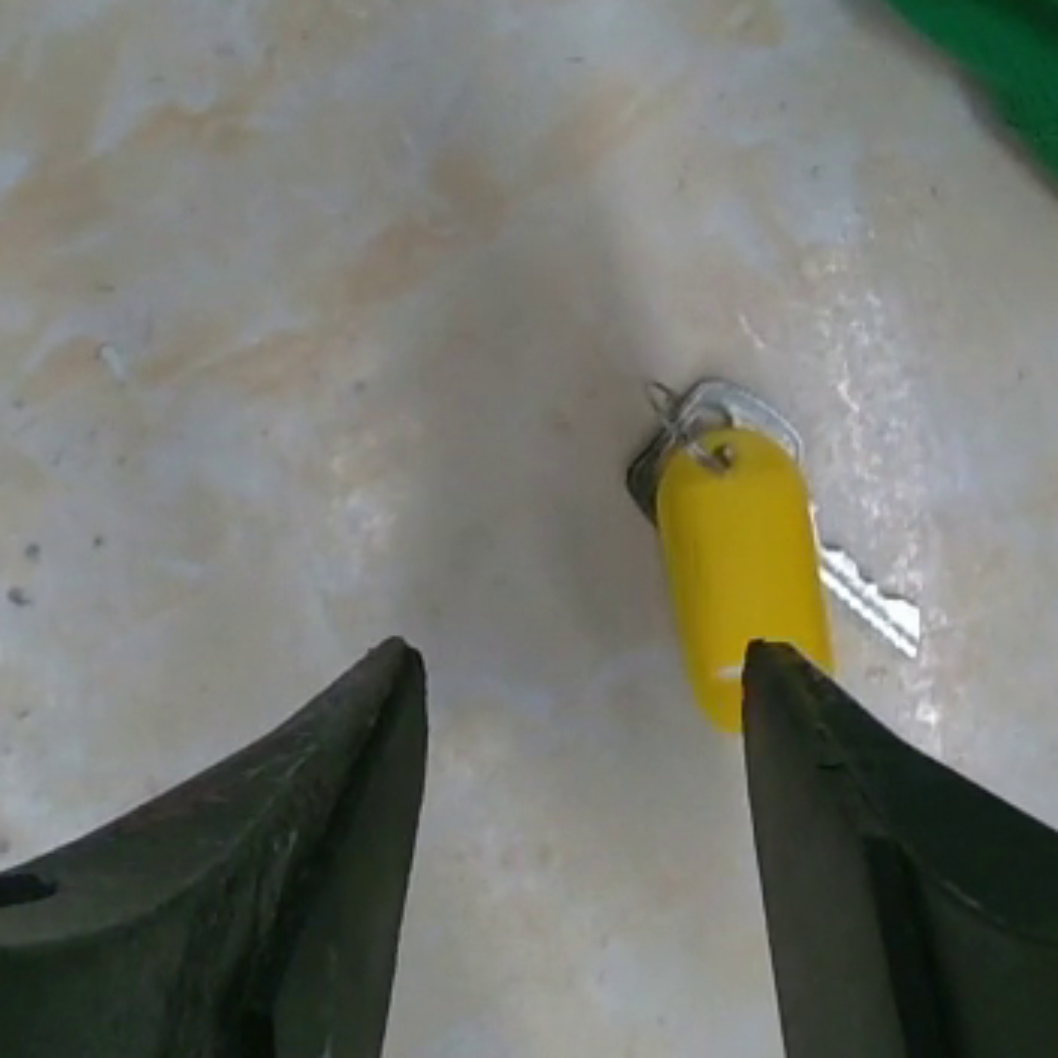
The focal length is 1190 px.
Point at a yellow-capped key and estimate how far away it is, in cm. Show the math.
Location: (730, 498)
Endpoints: (673, 590), (815, 560)
Span in the image = sqrt((815 - 673)^2 + (590 - 560)^2) = 145 px
Actual span: about 2.1 cm
Depth = focal length * actual span / span in the image = 1190 * 2.1 / 145 = 17.2 cm
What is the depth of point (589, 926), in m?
0.190
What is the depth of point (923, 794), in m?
0.092
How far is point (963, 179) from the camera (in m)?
0.170
